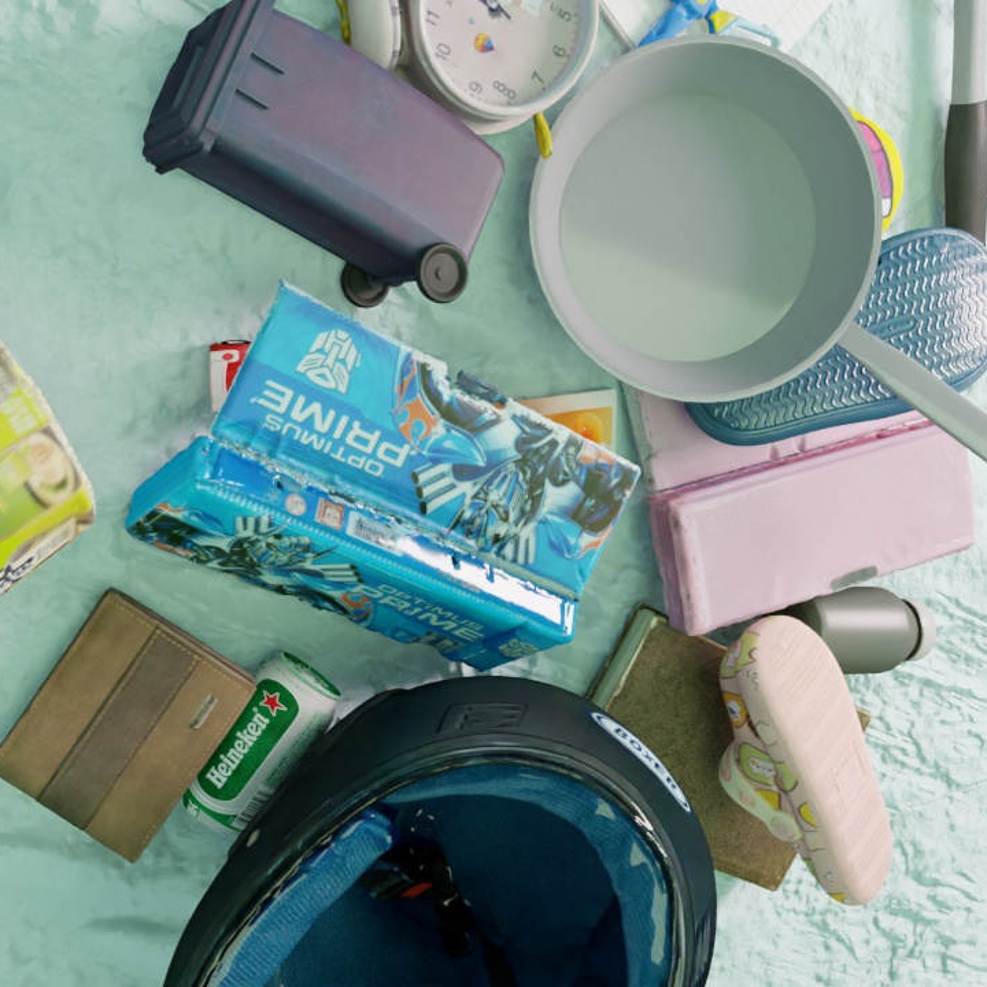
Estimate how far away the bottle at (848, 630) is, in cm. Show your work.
Endpoints: (777, 611), (935, 638)
Physical size ≈ 10.8 cm
Apparent size = √((935 − 777)² + (638 − 611)²) = 160 px
Focal length ≈ 1260 px
Distance = focal length × physical size / apparent size = 1260 × 10.8 / 160 = 85.0 cm
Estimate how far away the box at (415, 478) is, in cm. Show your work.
Endpoints: (182, 452), (571, 640)
Physical size ≈ 23.1 cm
Apparent size = √((571 − 182)² + (640 − 452)²) = 432 px
Distance = focal length × physical size / apparent size = 1260 × 23.1 / 432 = 67.4 cm
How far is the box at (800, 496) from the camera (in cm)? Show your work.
Endpoints: (648, 511), (975, 511)
Physical size ≈ 20.8 cm
Apparent size = 975 − 648 = 327 px
Distance = focal length × physical size / apparent size = 1260 × 20.8 / 327 = 80.1 cm
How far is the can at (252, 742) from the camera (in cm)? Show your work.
Endpoints: (313, 668), (210, 822)
Physical size ≈ 10.6 cm
Apparent size = √((313 − 210)² + (822 − 668)²) = 185 px
Distance = focal length × physical size / apparent size = 1260 × 10.6 / 185 = 72.2 cm
